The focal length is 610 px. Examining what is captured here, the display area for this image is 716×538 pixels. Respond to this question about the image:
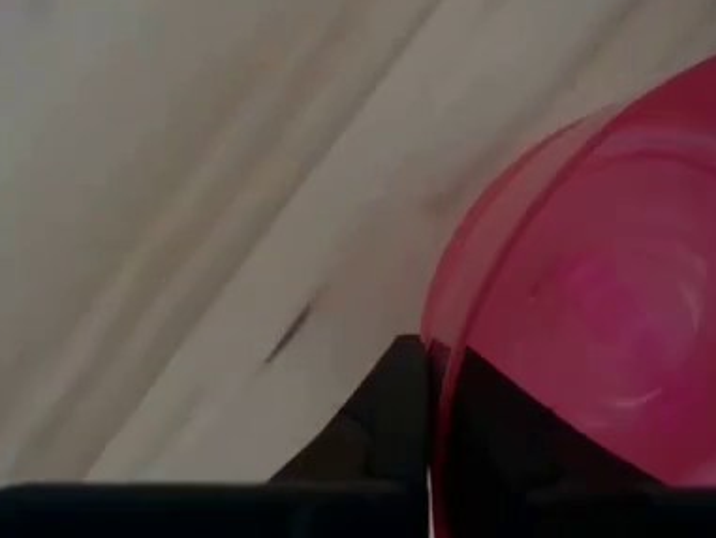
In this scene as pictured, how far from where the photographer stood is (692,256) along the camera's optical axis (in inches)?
5.38

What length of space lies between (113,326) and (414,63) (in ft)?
0.383

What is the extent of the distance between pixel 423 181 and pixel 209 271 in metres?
0.068

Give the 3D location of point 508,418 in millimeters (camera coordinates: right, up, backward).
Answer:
(18, -18, -72)

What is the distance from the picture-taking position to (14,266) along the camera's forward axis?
18.0cm

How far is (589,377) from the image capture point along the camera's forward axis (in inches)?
5.56

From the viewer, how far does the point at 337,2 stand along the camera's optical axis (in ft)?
0.571

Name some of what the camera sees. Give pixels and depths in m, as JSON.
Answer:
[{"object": "pink bowl", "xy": [715, 279], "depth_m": 0.138}]

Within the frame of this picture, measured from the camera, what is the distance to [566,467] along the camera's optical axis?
0.199 ft

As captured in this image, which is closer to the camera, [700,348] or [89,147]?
[700,348]

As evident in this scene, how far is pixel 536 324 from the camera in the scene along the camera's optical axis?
13.7 cm

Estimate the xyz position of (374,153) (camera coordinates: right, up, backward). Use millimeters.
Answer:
(5, 34, -177)

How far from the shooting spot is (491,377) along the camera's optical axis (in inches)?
3.34

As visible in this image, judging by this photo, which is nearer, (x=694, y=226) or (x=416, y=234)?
(x=694, y=226)

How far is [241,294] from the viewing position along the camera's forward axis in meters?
0.180

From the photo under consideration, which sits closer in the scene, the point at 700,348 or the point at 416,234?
the point at 700,348

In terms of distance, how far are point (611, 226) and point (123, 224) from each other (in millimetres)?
133

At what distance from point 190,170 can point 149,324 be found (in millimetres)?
47
